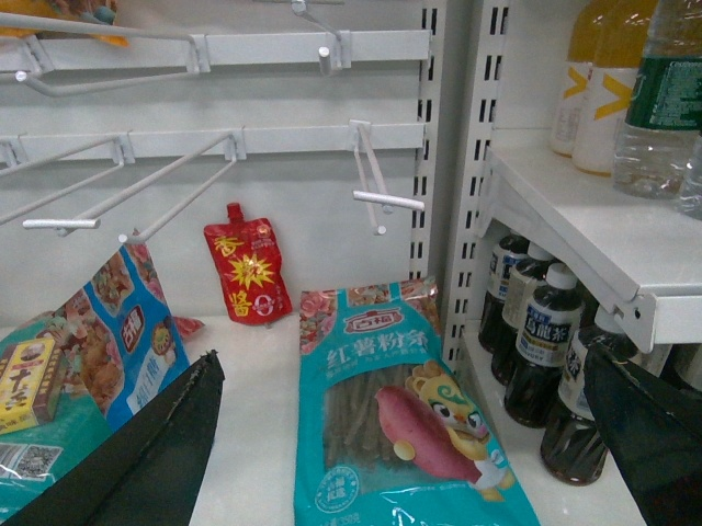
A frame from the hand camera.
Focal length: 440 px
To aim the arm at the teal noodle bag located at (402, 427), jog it 32 millimeters right and 269 millimeters down.
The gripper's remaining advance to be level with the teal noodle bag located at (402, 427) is 209 millimeters.
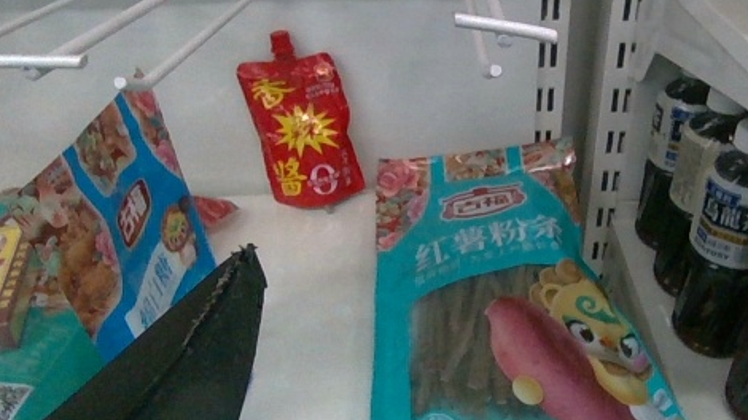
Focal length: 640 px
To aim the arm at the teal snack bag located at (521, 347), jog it 32 millimeters right and 268 millimeters down.
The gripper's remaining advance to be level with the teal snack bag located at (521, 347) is 216 millimeters.
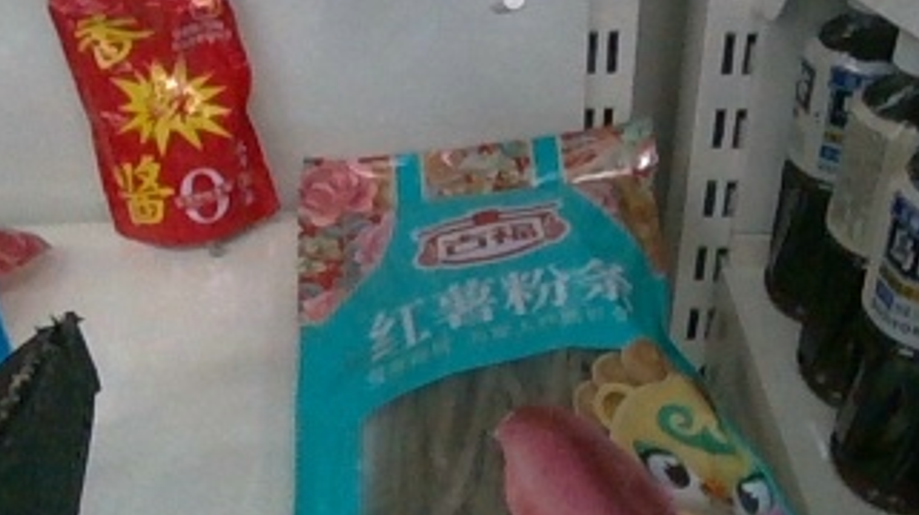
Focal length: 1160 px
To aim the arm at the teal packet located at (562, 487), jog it 33 millimeters right and 267 millimeters down.
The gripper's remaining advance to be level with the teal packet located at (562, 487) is 221 millimeters.
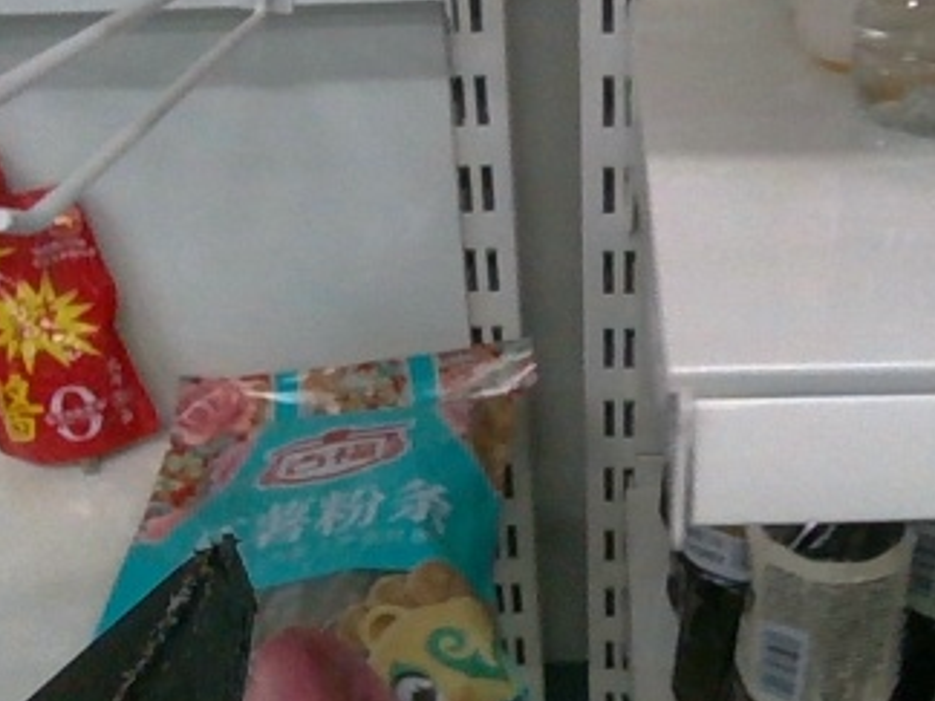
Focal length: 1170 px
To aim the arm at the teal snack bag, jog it 98 millimeters left and 271 millimeters down.
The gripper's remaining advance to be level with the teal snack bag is 237 millimeters.
